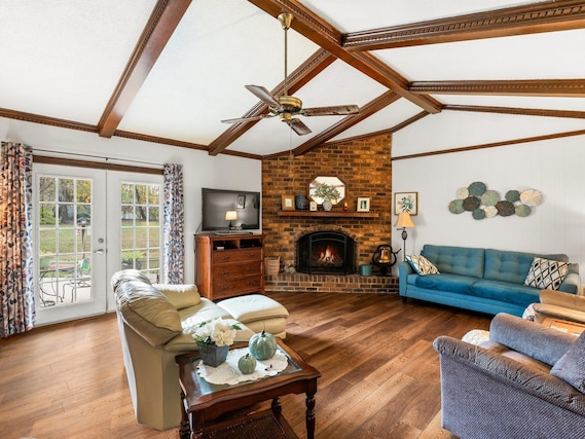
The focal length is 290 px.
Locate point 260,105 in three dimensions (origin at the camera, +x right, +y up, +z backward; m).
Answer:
(-0.40, 1.41, -3.62)

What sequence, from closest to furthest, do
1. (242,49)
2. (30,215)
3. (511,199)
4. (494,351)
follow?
(494,351), (242,49), (30,215), (511,199)

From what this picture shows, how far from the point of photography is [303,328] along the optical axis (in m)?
3.54

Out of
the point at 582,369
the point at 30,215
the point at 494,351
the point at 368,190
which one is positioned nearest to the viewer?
the point at 582,369

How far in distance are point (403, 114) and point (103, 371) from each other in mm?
5184

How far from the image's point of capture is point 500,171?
14.8 feet

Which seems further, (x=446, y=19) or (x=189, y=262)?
(x=189, y=262)

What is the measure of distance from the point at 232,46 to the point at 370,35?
3.90 feet

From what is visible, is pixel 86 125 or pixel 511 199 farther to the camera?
pixel 511 199

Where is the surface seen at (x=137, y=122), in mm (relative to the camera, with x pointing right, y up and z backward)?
(-2026, 1257, -3771)

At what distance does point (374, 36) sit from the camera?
2.51 metres

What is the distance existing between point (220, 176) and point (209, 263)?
63.0 inches

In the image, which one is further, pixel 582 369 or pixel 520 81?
pixel 520 81

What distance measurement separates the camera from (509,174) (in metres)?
4.45

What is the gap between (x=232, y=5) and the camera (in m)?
2.12

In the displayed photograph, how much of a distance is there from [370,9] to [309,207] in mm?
3632

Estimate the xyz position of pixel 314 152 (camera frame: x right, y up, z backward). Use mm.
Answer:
(402, 1272, -5615)

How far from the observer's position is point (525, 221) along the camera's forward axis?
4306 millimetres

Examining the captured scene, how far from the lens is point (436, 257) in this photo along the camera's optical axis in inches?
191

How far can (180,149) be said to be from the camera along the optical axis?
181 inches

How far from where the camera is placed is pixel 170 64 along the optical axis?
2.70 m

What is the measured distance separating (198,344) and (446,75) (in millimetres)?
3528

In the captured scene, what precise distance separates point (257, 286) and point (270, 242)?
105 cm
